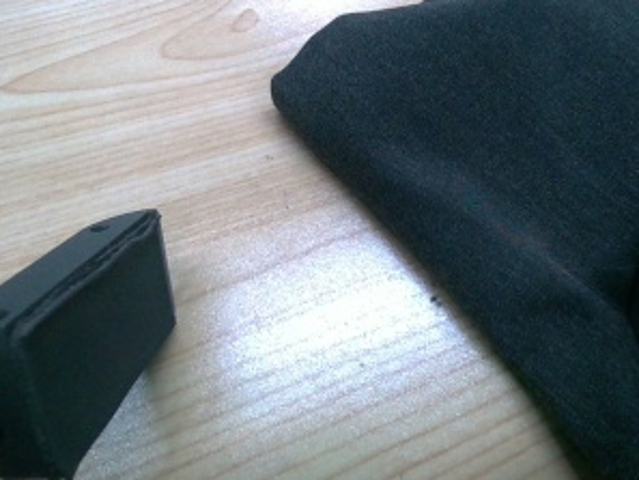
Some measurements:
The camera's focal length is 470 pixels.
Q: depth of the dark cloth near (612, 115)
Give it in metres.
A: 0.094 metres.
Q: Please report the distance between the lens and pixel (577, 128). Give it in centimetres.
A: 9.4 centimetres.
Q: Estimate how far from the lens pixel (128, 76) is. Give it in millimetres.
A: 127 millimetres.
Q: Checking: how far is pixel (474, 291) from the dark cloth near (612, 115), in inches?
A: 2.0 inches.
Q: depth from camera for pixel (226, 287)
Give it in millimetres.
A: 103 millimetres.
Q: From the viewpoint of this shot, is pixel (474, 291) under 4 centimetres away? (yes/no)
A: No.
